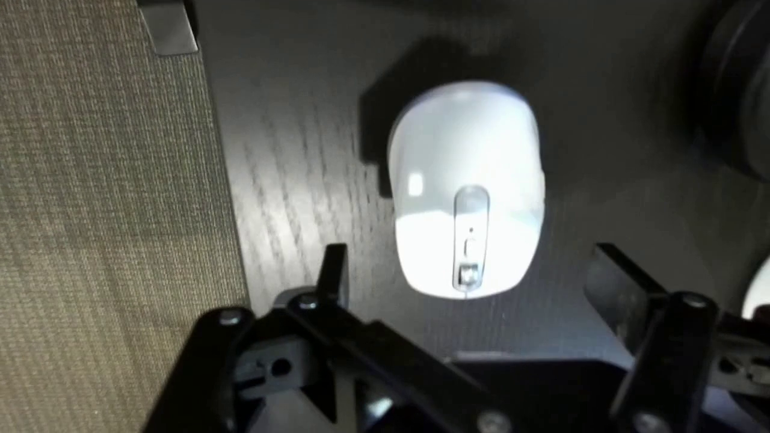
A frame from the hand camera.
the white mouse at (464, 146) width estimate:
5.9 centimeters.
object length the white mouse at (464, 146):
9.0 centimeters.
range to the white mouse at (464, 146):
16.1 centimeters.
